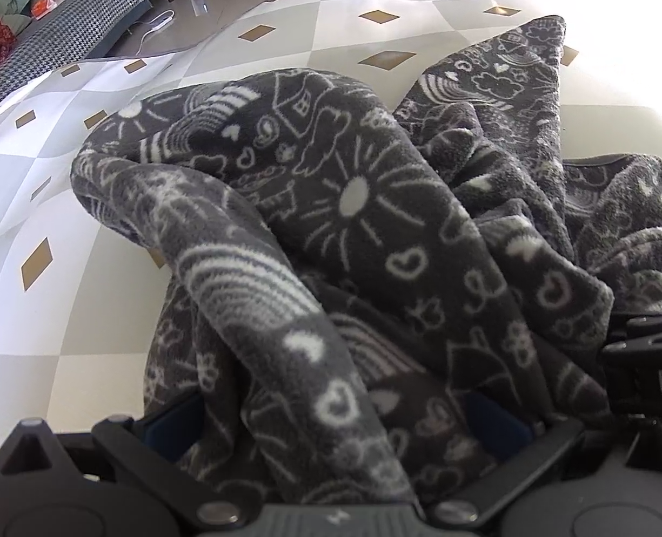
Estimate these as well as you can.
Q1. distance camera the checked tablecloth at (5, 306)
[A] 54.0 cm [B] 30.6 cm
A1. B

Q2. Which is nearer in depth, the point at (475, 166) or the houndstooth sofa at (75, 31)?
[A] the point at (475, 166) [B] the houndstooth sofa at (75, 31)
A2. A

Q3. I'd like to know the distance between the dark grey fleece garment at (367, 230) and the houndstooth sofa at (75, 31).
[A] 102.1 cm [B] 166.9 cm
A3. B

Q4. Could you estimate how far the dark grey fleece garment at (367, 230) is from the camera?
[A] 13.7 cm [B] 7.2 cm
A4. A

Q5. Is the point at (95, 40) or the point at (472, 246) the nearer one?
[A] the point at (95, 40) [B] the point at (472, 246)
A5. B

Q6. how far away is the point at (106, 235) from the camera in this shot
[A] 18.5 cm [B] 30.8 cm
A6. B

